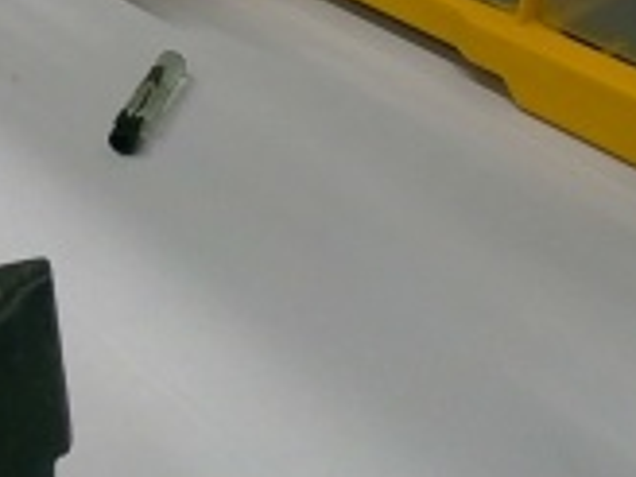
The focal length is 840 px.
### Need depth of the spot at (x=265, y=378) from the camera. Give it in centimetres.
Approx. 19.6 cm.

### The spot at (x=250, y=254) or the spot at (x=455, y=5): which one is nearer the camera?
The spot at (x=250, y=254).

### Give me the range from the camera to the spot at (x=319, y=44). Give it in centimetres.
Approx. 32.0 cm.

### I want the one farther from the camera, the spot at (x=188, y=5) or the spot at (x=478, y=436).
The spot at (x=188, y=5).

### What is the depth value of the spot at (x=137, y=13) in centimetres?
Approx. 33.9 cm.

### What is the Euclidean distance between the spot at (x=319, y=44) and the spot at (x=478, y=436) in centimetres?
Approx. 18.4 cm.

